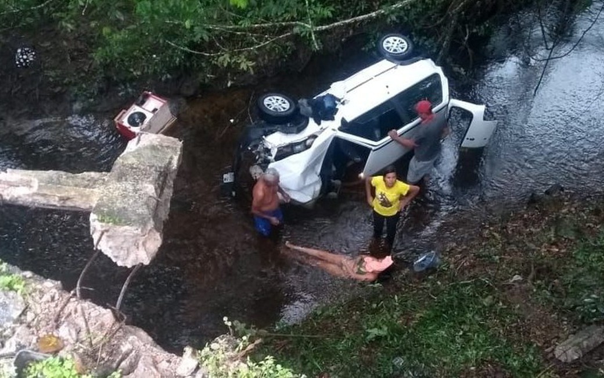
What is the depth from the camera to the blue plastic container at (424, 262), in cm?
734.8
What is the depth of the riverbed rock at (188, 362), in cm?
377.7
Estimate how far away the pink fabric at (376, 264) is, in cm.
741.0
